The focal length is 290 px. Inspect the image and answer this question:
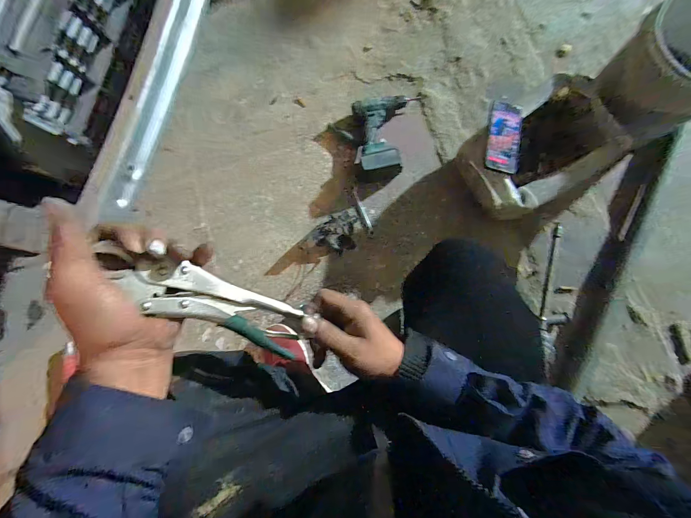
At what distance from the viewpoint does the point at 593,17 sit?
0.880 metres

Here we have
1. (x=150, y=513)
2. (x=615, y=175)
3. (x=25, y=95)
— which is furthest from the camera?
(x=615, y=175)

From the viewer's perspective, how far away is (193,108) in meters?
0.906

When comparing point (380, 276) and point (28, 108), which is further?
point (380, 276)

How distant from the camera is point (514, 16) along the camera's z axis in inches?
36.31

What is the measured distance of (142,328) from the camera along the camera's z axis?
0.851ft

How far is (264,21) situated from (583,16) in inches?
38.92

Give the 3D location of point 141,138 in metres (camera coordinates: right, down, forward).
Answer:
(-0.312, -0.185, 0.448)

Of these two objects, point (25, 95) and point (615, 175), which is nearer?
point (25, 95)

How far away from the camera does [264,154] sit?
879 millimetres

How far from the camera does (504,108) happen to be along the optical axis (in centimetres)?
67.8

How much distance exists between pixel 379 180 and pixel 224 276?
509 millimetres

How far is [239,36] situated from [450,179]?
807 millimetres

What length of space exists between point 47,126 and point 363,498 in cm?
67.6

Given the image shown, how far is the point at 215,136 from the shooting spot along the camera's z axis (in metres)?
0.892

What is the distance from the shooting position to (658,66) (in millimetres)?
620

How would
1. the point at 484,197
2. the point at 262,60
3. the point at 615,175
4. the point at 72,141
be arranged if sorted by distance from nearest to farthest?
the point at 72,141
the point at 484,197
the point at 615,175
the point at 262,60

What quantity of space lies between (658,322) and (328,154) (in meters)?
0.966

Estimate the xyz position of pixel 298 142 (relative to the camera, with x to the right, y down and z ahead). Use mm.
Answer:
(-139, -347, 870)

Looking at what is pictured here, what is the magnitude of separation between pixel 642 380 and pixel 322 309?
0.859m

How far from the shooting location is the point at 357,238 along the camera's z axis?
81.5 centimetres

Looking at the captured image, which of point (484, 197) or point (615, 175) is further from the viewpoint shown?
point (615, 175)

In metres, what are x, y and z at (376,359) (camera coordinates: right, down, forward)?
(0.035, 0.114, 0.332)
